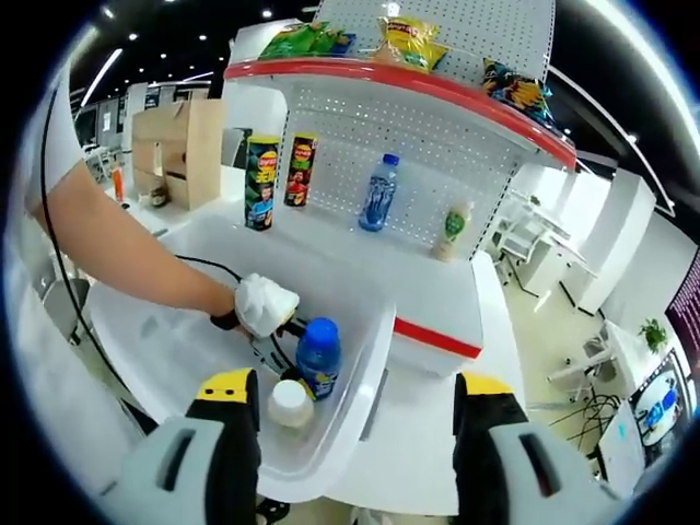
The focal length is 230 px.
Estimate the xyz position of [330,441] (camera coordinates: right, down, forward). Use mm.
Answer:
(-27, 163, 163)

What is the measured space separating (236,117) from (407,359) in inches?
138.58

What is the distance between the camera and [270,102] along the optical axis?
2.265 metres

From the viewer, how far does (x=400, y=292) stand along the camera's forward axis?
0.441m

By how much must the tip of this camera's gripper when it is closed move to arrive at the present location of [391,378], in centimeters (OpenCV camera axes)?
(5.3, 19.4, 32.0)

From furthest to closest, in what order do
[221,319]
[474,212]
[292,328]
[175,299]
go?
[474,212]
[292,328]
[221,319]
[175,299]

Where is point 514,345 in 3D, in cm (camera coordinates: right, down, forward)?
(51.1, 27.3, 60.9)

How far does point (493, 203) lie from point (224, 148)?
1.707 meters

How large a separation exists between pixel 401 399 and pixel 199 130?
3.641 feet

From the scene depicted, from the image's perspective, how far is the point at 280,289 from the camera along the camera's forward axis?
284 millimetres

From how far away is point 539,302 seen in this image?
2388mm

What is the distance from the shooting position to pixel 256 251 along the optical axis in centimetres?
36.2

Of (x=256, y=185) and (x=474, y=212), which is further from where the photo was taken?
(x=474, y=212)

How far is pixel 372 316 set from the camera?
32.3 cm

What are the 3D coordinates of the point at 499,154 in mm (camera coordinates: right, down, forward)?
(369, -289, 486)

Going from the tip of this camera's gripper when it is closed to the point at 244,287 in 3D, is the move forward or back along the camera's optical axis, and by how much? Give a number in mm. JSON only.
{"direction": "forward", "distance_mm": 118}

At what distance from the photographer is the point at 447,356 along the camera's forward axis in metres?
0.379

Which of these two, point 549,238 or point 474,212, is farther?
point 549,238

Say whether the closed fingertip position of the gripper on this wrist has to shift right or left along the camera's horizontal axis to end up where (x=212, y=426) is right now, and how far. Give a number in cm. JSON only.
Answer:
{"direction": "left", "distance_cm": 6.3}

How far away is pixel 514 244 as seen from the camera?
2256 mm

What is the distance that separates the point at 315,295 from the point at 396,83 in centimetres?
35.1

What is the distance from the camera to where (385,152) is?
1.938 ft

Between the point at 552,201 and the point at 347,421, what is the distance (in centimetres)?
692.2

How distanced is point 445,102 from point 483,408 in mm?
352

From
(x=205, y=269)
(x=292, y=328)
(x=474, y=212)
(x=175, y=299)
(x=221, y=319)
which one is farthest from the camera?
(x=474, y=212)

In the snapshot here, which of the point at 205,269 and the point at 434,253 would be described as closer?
the point at 205,269

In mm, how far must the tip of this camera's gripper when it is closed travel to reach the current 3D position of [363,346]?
185
